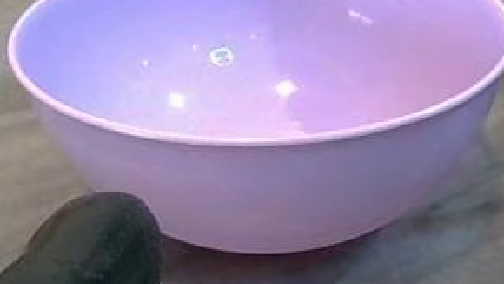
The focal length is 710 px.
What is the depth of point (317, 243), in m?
0.182
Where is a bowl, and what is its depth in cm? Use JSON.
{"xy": [284, 93], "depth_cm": 26.3}
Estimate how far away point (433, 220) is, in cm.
22.6
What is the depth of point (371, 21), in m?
0.253
